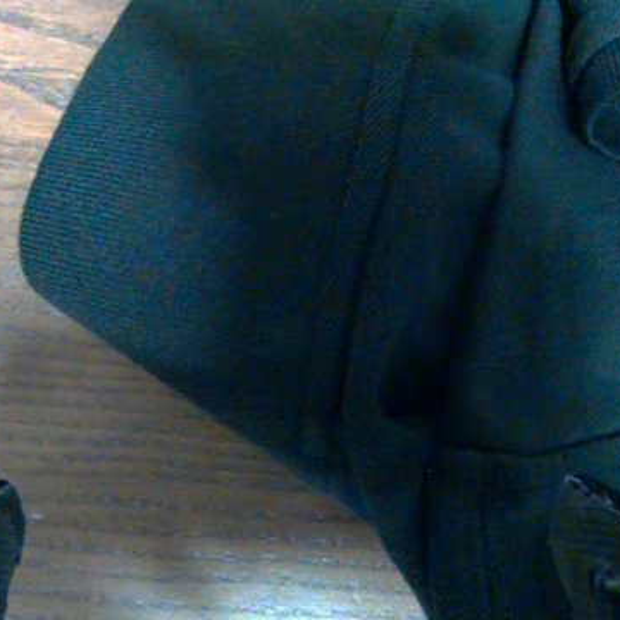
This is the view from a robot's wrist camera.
For a straight-on approach to the dark cloth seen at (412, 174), shift the end effector 2.5 cm to the right and 4.8 cm up.
Along the tool axis, the dark cloth sits beyond the tool tip by 4.0 cm.
